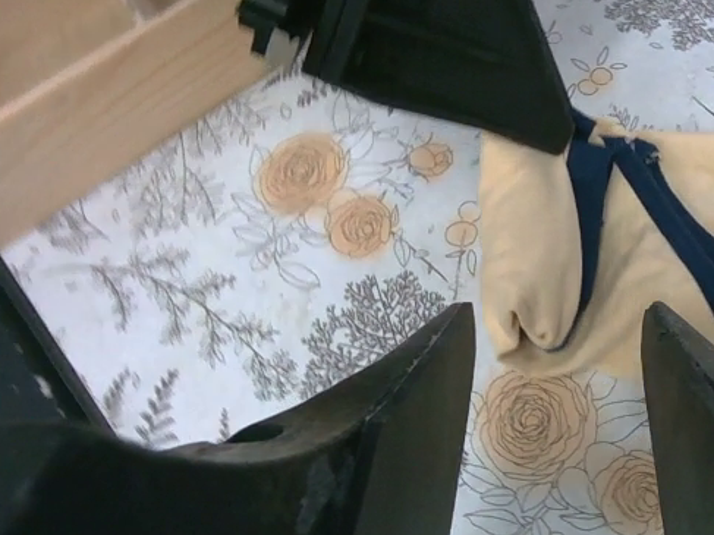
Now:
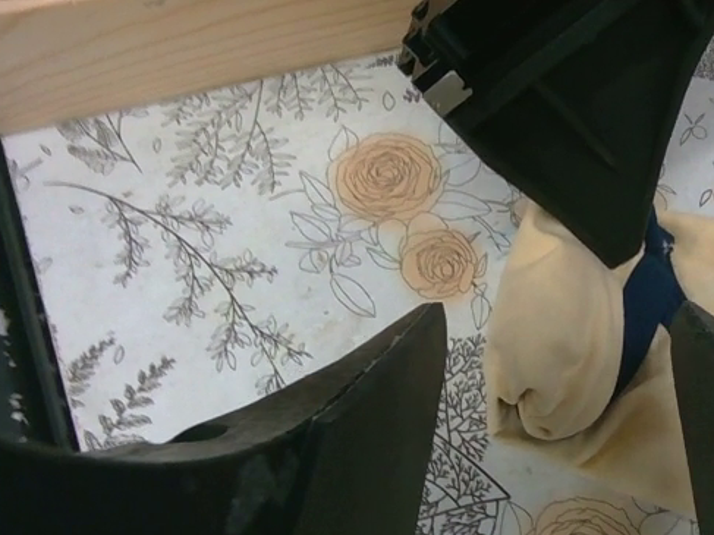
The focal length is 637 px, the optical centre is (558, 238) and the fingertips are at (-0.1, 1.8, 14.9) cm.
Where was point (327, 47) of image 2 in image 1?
[222, 85]
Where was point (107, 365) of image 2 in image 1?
[130, 390]
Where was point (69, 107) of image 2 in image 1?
[39, 209]
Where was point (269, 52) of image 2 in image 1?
[175, 107]
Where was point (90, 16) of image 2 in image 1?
[16, 130]
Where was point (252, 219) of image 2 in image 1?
[205, 244]
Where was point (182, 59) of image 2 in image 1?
[107, 138]
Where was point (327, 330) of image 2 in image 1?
[286, 308]
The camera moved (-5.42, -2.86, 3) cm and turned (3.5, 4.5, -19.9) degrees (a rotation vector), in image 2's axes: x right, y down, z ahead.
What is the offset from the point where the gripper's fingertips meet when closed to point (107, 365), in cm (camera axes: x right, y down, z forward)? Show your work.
Match in image 1: (130, 390)
Lens distortion: small
With the camera's turn undone = (130, 390) rotated by (-3.5, -4.5, 19.9) degrees = (13, 266)
Shift in y = 266 - 365 = -99 px
Pixels from centre = 266 - 238 = 28 px
Depth = (focal length * move down - pixels from centre * move ahead) / shift = (637 * (-2.86) - 28 * 3) / (-99) = (-1821.82 - 84) / (-99) = -1905.82 / (-99) = 19.3 cm
Right of the camera ~ -13.9 cm
Down from the camera ~ 3.9 cm
From the fingertips = (right, down, depth) - fingertips = (-13.9, 3.9, 19.3) - (-0.1, 1.8, 14.9) = (-13.8, 2.1, 4.4) cm
Would closing now pinch that exact spot? no
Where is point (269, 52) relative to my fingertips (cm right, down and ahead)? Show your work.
Match in image 1: (175, 107)
Lens distortion: small
With the camera's turn undone = (175, 107) rotated by (-3.5, -4.5, 19.9) degrees = (176, 7)
Shift in x = 176 - 269 = -93 px
Pixels from centre = 176 - 558 = -382 px
Depth = (focal length * move right - pixels from centre * move ahead) / shift = (637 * (-5.42) - (-382) * 3) / (-93) = (-3452.54 - (-1146)) / (-93) = -2306.54 / (-93) = 24.8 cm
Right of the camera = (x - centre x) * depth / focal length = (269 - 558) * 24.8 / 637 = -11.3 cm
Down from the camera = (y - centre y) * depth / focal length = (52 - 238) * 24.8 / 637 = -7.2 cm
From the fingertips = (right, down, depth) - fingertips = (-11.3, -7.2, 24.8) - (-0.1, 1.8, 14.9) = (-11.2, -9.0, 9.9) cm
Would closing now pinch that exact spot? no
